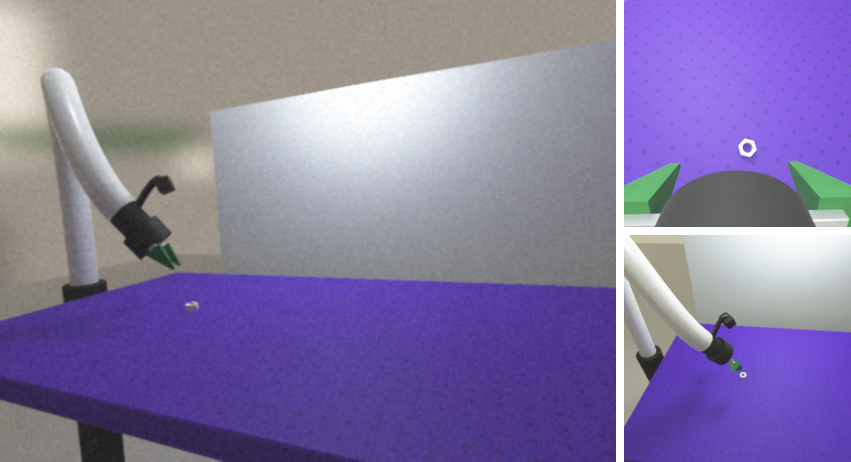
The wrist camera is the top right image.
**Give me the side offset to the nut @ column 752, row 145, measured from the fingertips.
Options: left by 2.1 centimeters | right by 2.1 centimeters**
right by 2.1 centimeters

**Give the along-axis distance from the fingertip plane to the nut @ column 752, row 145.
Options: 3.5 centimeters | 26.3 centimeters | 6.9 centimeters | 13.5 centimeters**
6.9 centimeters

